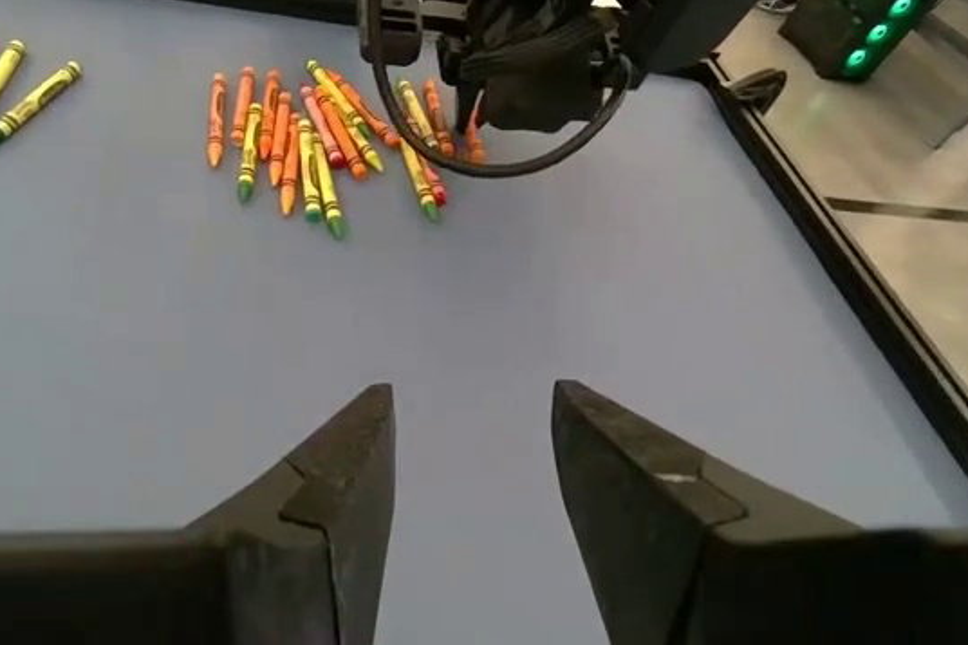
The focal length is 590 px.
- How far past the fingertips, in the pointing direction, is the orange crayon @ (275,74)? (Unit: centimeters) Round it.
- 35 centimeters
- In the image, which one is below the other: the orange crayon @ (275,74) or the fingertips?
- the fingertips
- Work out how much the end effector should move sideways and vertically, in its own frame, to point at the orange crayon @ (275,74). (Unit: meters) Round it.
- left: 0.11 meters, up: 0.07 meters
